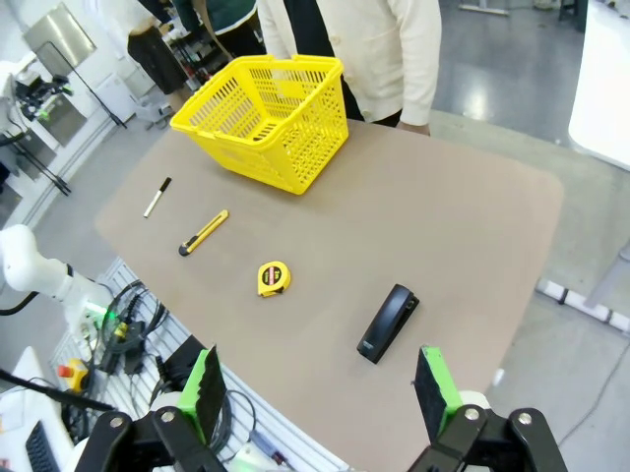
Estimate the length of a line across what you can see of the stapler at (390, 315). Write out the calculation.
Physical size ≈ 11.5 cm
Edge pixels: (363, 356), (409, 290)
Apparent size = sqrt((409 - 363)^2 + (356 - 290)^2) = 80 px
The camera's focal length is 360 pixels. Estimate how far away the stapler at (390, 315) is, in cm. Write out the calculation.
Depth = focal length * physical size / apparent size = 360 * 11.5 / 80 = 51.8 cm
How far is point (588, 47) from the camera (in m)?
0.704
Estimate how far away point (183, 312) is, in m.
0.691
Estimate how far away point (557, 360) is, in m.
1.131
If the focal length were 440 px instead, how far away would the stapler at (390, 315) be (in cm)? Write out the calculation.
Depth = focal length * physical size / apparent size = 440 * 11.5 / 80 = 63.2 cm
